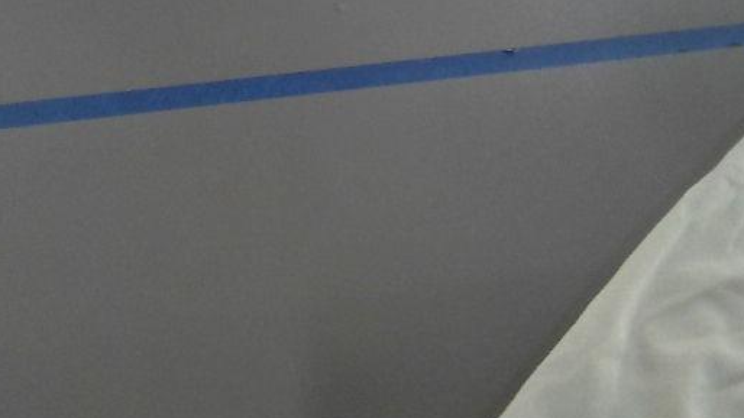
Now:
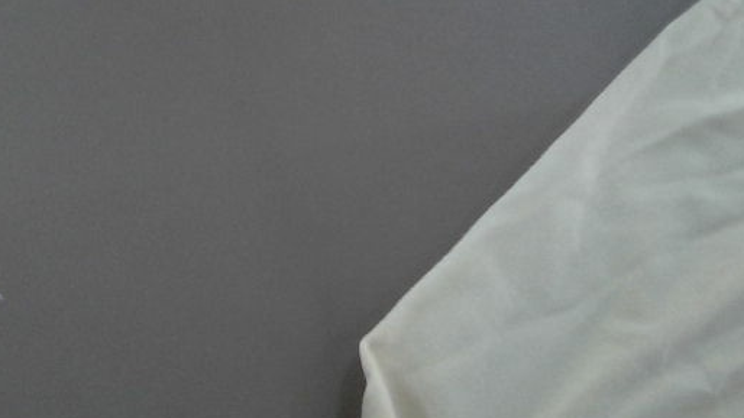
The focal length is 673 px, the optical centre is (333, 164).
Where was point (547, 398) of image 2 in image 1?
out of view
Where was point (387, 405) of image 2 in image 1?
out of view
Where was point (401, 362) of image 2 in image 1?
out of view
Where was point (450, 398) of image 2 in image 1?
out of view
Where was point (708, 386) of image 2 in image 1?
out of view
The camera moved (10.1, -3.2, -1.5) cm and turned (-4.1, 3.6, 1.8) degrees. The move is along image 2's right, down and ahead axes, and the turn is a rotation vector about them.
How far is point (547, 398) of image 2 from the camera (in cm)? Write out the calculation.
In image 1: out of view, so can't triangulate
Depth by eye ≈ 18.9 cm
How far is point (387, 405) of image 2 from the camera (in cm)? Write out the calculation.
In image 1: out of view, so can't triangulate
Depth by eye ≈ 18.4 cm
